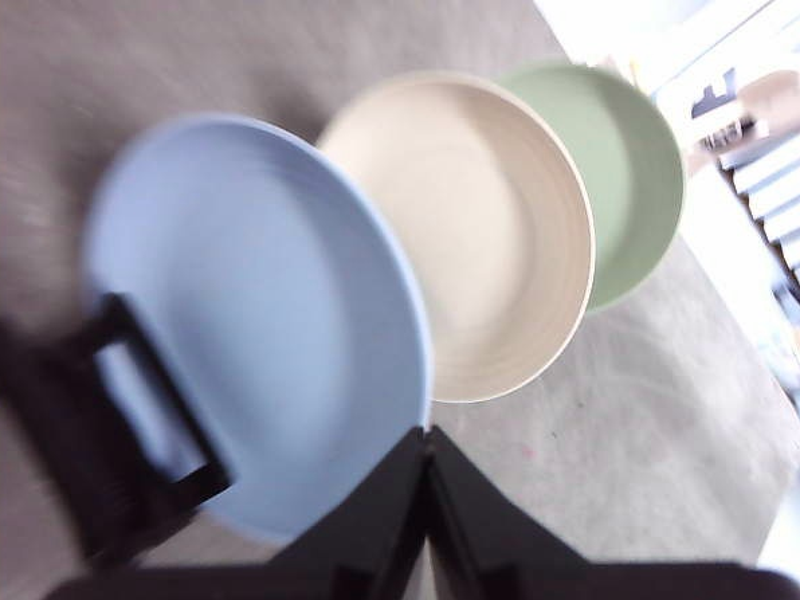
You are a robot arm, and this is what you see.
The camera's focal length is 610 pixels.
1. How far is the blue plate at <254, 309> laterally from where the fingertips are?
For the blue plate at <254, 309>: 8.4 cm to the left.
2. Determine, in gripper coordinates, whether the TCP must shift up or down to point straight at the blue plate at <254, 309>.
In the gripper's frame, the vertical direction toward the blue plate at <254, 309> is down.
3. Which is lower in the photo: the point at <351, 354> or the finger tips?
The finger tips are lower in the photo.
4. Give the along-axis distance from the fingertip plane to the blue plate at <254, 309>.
17.6 cm forward.
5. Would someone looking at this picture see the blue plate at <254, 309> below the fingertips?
No.
